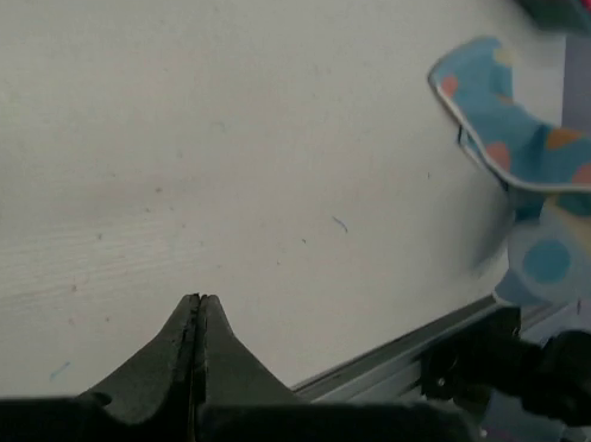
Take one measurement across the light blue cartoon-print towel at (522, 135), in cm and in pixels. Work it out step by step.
Real span ≈ 30.0 cm
Opposite edges: (493, 38), (571, 300)
Apparent span = √((571 − 493)² + (300 − 38)²) = 273 px
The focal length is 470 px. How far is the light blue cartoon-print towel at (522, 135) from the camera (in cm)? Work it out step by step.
Depth = focal length × real span ÷ apparent span = 470 × 30.0 ÷ 273 = 51.6 cm
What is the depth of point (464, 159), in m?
0.490
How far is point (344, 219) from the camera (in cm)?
40.5
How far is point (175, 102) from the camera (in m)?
0.307
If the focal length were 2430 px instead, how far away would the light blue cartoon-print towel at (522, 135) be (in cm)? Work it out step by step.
Depth = focal length × real span ÷ apparent span = 2430 × 30.0 ÷ 273 = 267.0 cm
